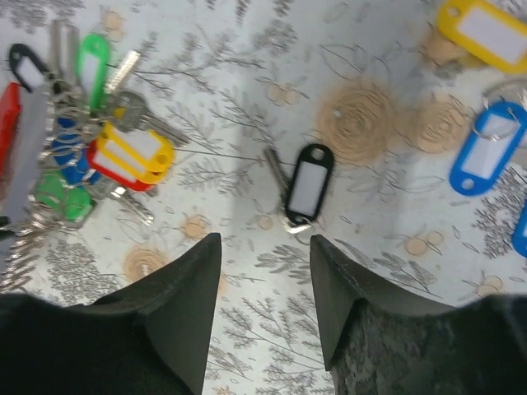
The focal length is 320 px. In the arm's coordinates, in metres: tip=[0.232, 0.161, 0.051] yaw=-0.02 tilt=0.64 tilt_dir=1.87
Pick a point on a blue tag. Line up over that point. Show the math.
Blue tag: pixel (482, 160)
Spot straight below the gripper: (283, 211)
Gap right in the picture ≈ 0.101 m
Gap up in the picture ≈ 0.035 m
Picture right, in the arm's axes = (cos(yaw), sin(yaw)) = (cos(-0.02), sin(-0.02)) = (1.000, -0.020)
Picture up, in the arm's axes = (-sin(yaw), cos(yaw)) = (0.020, 1.000)
Move = gap right × picture right + gap up × picture up = 0.101 × (1.000, -0.020) + 0.035 × (0.020, 1.000) = (0.102, 0.033) m
New position = tip + move = (0.232, 0.161) + (0.102, 0.033) = (0.334, 0.194) m
Distance to move = √(0.102² + 0.033²) = 0.107 m
Lined up already (within 0.02 m)? 0.107 ≥ 0.02, so no
